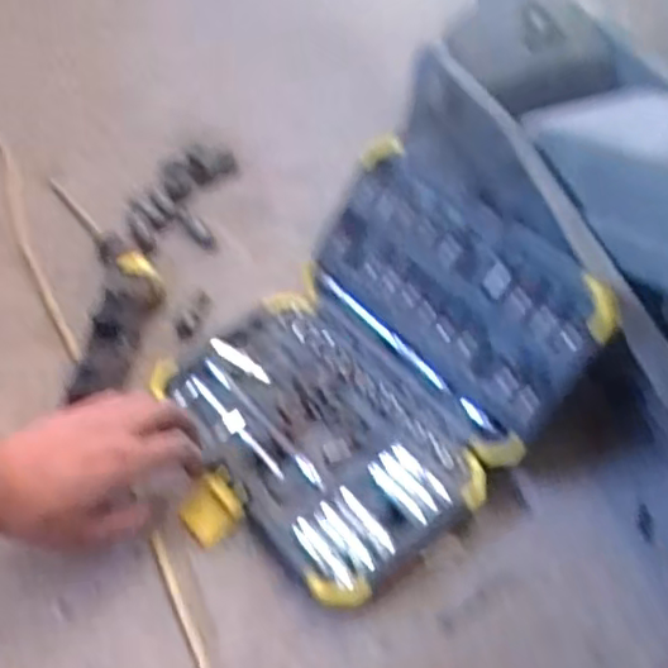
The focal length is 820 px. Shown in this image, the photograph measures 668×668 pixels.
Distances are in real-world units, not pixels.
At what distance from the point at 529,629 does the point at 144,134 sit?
694mm

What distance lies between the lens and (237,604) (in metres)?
0.568

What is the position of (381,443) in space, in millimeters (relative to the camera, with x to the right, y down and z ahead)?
(36, 83, 621)

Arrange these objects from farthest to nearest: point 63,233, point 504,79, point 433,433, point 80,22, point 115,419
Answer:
point 80,22, point 63,233, point 504,79, point 433,433, point 115,419

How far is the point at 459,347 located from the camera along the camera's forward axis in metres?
0.617

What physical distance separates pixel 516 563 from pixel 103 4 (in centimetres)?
88.9

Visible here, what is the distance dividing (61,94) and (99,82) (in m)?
0.060

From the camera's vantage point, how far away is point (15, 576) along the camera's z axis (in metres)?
0.580

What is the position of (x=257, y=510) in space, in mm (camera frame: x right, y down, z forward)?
(-55, 126, 583)

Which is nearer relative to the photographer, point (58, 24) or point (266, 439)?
point (266, 439)

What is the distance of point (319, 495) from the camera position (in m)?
0.588

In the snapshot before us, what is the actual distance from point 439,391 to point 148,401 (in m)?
0.219

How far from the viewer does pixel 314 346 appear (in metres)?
0.675

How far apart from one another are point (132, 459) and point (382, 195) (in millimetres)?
291

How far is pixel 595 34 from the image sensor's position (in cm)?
74.3

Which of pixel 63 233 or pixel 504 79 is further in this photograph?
pixel 63 233

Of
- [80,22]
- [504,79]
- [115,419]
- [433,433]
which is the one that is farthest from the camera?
[80,22]

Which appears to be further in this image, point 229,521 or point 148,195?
point 148,195

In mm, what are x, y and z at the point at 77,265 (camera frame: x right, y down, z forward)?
(-246, -66, 780)

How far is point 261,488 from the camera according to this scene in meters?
0.596

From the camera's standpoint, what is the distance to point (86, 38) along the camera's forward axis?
1065 mm

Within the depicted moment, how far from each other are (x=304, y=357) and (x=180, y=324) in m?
0.126

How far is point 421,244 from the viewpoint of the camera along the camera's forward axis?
25.25 inches
